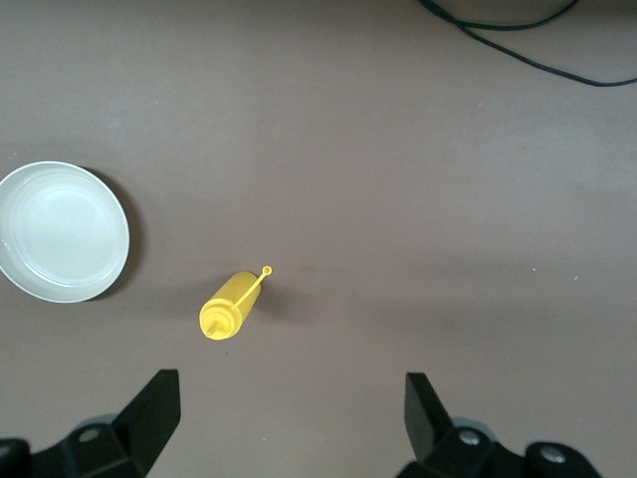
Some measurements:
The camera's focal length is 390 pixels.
fingertips to the yellow bottle along approach axis - 25.5cm
the yellow bottle horizontal side vs hand - left
